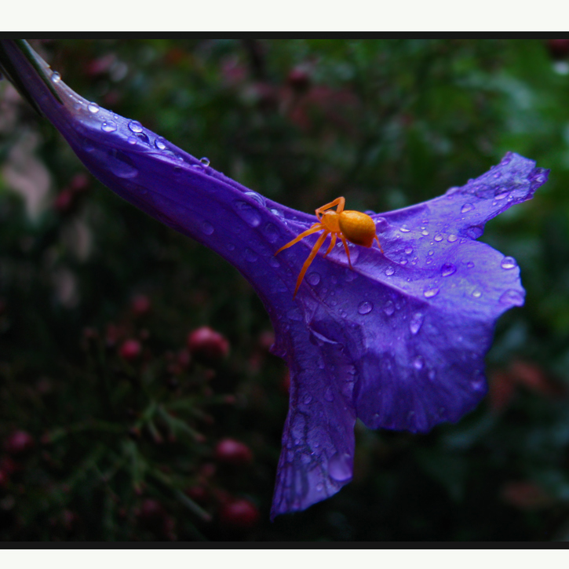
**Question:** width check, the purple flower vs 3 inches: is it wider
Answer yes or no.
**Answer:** no

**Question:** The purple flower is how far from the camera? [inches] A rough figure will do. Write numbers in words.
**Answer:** three inches

